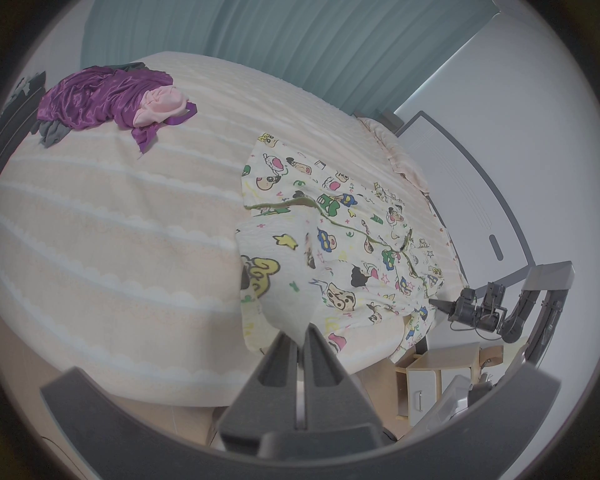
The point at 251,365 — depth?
0.140 meters

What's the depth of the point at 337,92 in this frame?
1.129 meters

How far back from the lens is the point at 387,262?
0.326 meters

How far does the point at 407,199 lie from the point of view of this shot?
0.645 meters

